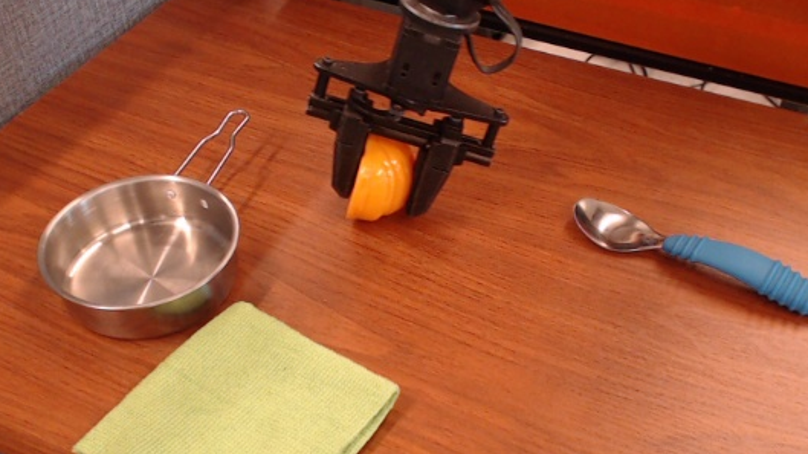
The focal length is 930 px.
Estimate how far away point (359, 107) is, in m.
0.471
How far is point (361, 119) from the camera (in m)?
0.468
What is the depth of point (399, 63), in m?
0.454
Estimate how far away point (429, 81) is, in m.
0.459
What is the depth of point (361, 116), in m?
0.468
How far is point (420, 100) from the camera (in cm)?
46.5
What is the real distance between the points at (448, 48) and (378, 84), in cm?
4.1
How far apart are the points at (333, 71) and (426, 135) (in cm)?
5.8
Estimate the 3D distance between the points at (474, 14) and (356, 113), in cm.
7.6
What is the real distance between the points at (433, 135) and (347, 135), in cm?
4.5
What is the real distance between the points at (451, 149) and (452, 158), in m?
0.005
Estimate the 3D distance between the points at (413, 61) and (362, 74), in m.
0.031
